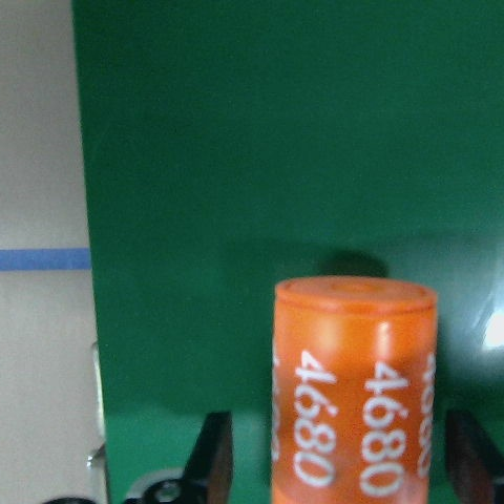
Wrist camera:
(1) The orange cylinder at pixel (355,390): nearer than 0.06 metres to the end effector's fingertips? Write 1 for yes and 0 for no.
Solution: 1
